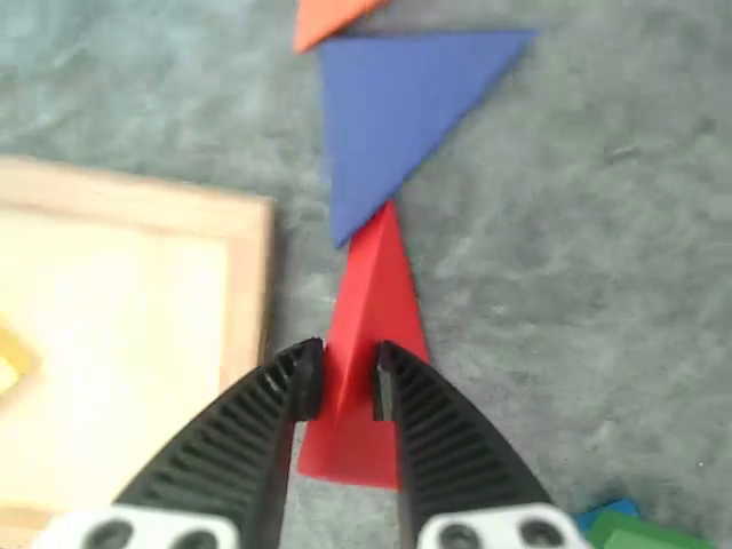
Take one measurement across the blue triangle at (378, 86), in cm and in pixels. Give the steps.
Actual size ~ 3.4 cm
Endpoints: (327, 39), (438, 143)
Size in the image = sqrt((438 - 327)**2 + (143 - 39)**2) = 152 px
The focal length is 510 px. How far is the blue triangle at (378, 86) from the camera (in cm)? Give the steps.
Depth = focal length * actual size / size in the image = 510 * 3.4 / 152 = 11.4 cm
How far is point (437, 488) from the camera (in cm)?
8.4
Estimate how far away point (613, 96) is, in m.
0.122
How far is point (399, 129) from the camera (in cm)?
12.1
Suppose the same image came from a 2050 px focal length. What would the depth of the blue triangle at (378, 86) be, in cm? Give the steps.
Depth = focal length * actual size / size in the image = 2050 * 3.4 / 152 = 45.9 cm
